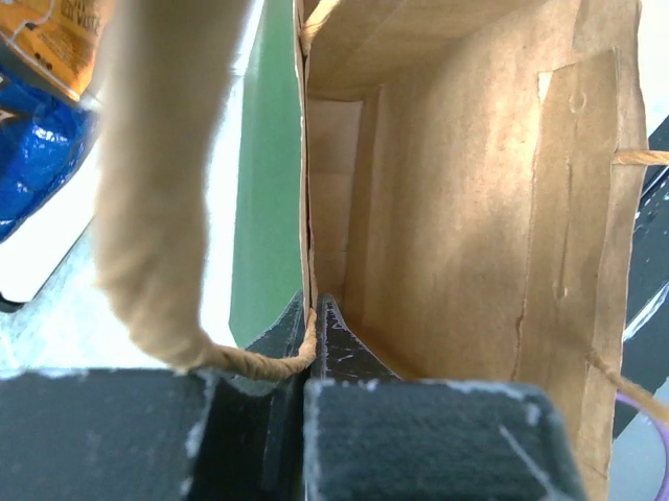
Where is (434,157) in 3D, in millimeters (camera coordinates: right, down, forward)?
(58, -55, 232)

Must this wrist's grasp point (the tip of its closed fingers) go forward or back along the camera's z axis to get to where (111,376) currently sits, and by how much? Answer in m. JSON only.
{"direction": "back", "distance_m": 0.115}

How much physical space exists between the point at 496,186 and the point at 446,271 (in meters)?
0.051

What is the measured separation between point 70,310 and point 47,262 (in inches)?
2.30

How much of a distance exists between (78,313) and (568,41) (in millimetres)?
503

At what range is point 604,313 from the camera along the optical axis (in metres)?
0.155

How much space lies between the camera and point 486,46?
7.77 inches

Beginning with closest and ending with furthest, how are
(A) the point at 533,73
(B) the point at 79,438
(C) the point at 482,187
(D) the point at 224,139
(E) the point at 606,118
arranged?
(B) the point at 79,438
(E) the point at 606,118
(A) the point at 533,73
(C) the point at 482,187
(D) the point at 224,139

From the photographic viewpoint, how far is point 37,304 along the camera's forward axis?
46.1 centimetres

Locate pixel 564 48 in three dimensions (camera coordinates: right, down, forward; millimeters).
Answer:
(97, -86, 169)

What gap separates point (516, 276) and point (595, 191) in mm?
47

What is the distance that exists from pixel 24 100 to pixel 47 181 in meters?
0.078

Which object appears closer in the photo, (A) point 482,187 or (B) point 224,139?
(A) point 482,187

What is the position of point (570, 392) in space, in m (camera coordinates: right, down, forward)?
(0.092, 0.054, 0.156)

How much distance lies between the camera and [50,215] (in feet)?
1.438

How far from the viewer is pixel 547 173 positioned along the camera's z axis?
0.179 meters

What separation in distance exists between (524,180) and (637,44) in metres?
0.062

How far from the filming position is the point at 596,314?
0.156m

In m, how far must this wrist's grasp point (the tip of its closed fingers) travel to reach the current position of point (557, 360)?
0.101

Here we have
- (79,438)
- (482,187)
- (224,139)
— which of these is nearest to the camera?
(79,438)

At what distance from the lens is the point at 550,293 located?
0.563 feet

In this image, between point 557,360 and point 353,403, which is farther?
point 557,360

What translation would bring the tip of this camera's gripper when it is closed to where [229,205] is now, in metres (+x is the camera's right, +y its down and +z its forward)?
(-0.100, -0.067, 0.269)

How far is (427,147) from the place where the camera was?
0.780 ft

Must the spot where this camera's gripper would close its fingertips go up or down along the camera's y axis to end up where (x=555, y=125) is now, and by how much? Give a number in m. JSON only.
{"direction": "up", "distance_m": 0.073}

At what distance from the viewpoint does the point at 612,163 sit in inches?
6.25

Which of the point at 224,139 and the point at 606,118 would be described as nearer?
the point at 606,118
